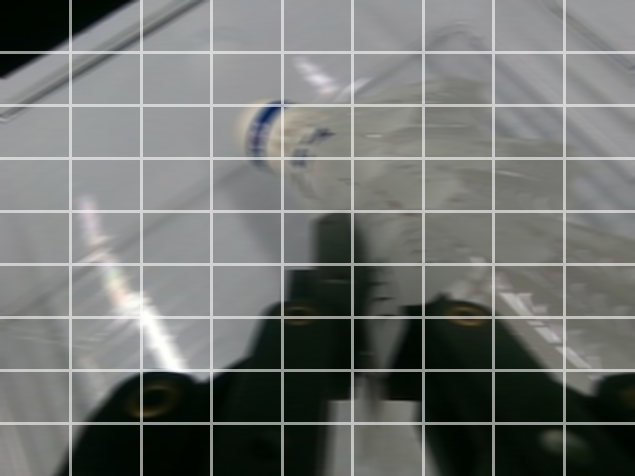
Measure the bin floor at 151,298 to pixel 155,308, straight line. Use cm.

about 0.5cm

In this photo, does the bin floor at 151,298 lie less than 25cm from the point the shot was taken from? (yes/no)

yes

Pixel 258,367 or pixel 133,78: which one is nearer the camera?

pixel 258,367

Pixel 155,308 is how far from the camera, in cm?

about 17.3cm

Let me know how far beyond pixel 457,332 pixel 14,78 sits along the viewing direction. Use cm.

about 16.3cm

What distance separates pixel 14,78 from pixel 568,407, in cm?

about 28.5cm

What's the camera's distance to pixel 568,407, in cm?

about 5.3cm

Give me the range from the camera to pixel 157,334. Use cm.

about 16.9cm

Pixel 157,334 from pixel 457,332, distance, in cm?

about 13.3cm

